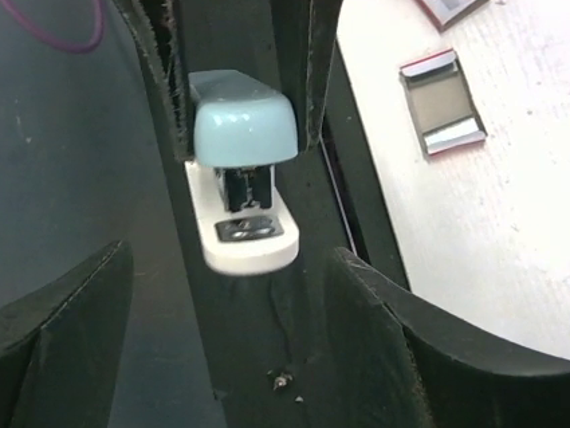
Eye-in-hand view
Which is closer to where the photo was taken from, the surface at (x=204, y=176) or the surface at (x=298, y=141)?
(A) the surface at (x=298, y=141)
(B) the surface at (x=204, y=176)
(A) the surface at (x=298, y=141)
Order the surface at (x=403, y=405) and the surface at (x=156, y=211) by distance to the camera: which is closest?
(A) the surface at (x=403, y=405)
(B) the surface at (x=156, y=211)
(A) the surface at (x=403, y=405)
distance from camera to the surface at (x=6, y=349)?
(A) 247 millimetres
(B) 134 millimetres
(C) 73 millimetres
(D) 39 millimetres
(C) 73 millimetres
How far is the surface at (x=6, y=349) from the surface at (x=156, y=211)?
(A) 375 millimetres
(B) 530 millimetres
(A) 375 millimetres
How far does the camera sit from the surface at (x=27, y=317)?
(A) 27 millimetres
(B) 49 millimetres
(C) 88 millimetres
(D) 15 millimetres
(C) 88 millimetres
